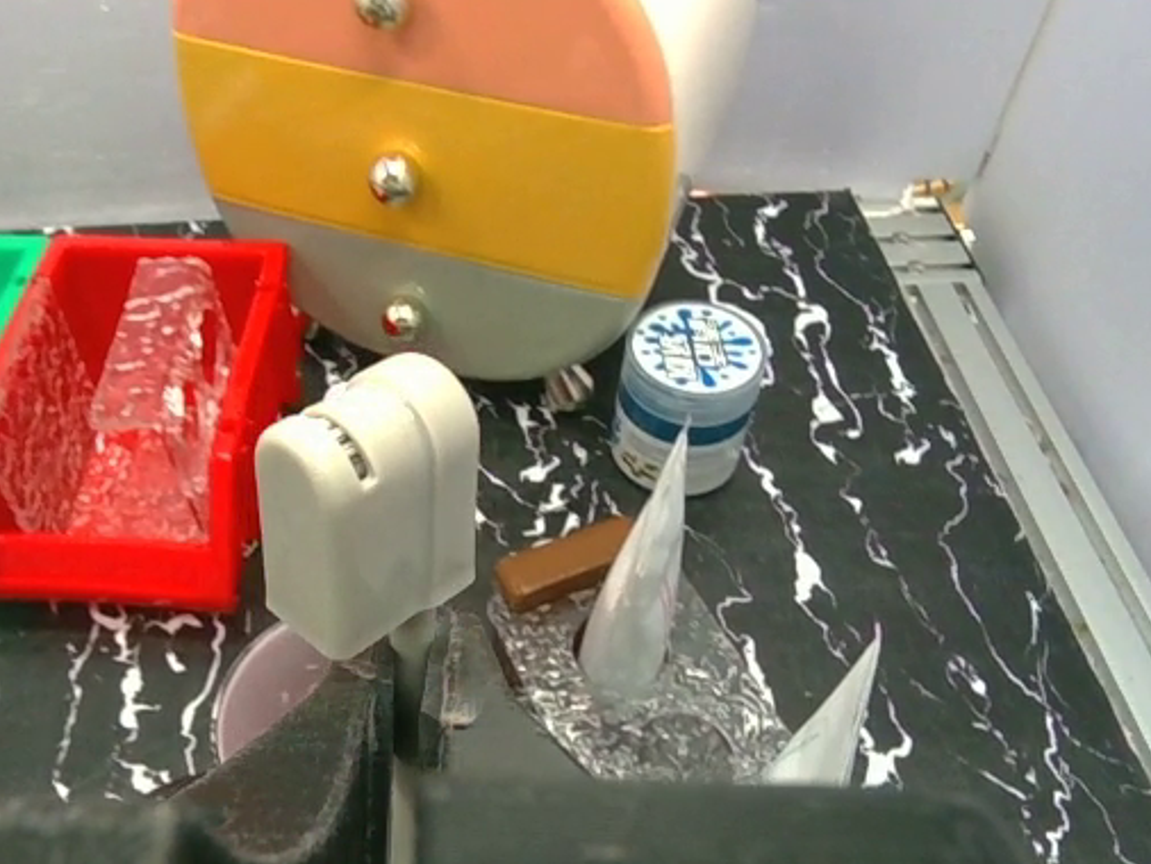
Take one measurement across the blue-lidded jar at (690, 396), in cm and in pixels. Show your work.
Actual size ≈ 6.0 cm
Edges: (619, 385), (753, 407)
Size in the image = √((753 − 619)² + (407 − 385)²) = 136 px
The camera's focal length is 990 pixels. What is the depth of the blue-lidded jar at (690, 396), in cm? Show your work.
Distance from the camera = focal length × actual size / size in the image = 990 × 6.0 / 136 = 43.7 cm
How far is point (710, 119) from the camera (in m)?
0.44
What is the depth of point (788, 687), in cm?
41.8
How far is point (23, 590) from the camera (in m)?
0.42
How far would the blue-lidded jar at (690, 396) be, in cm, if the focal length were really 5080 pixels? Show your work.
Distance from the camera = focal length × actual size / size in the image = 5080 × 6.0 / 136 = 224.1 cm
